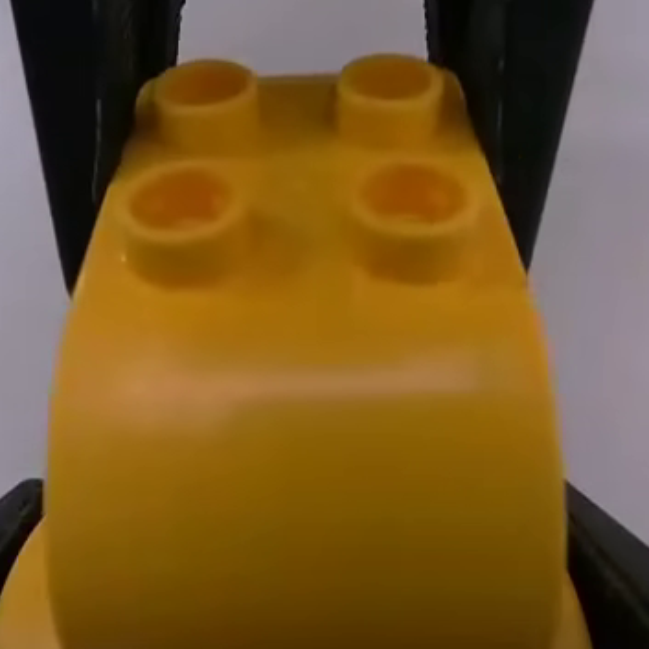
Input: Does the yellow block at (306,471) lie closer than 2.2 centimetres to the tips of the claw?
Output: no
